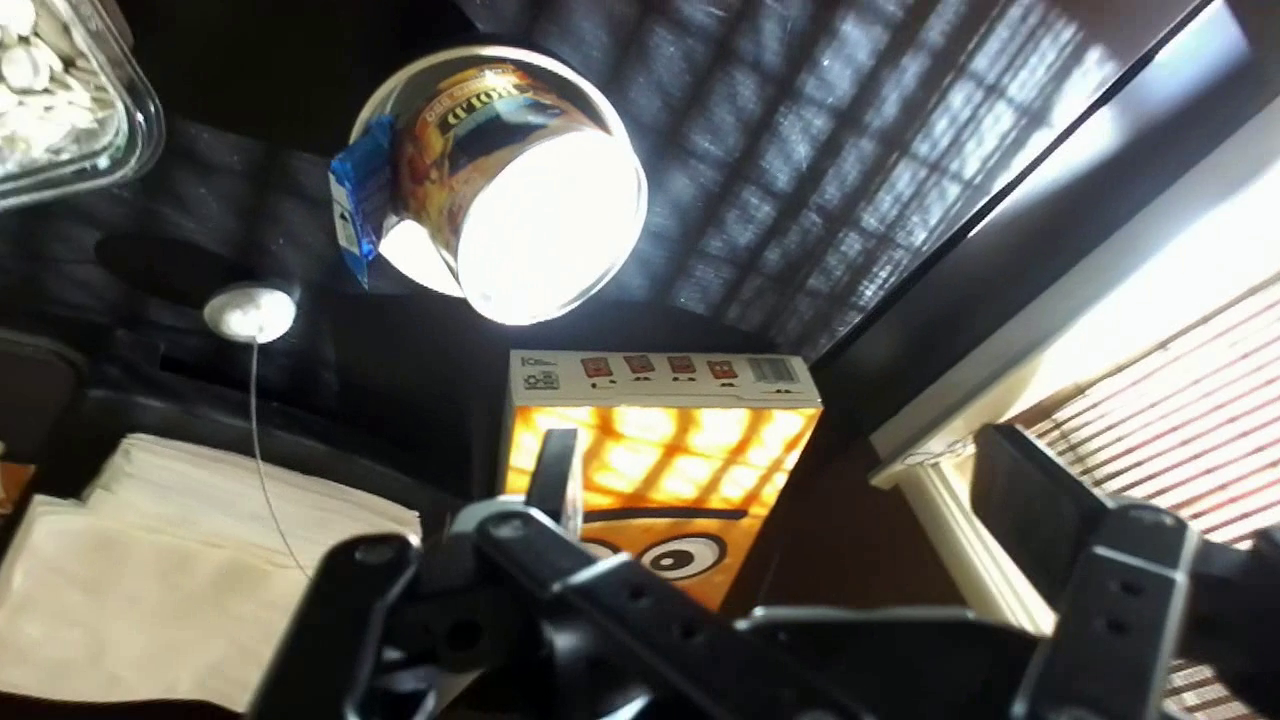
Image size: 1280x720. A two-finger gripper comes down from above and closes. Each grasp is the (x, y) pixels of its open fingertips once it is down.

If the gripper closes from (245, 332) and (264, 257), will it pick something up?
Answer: Yes

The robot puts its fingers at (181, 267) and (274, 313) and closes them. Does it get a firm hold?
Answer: No

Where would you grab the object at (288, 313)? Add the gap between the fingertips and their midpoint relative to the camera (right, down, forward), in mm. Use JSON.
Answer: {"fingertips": [[197, 305], [308, 288]], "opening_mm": 54, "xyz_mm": [-201, -35, 377]}

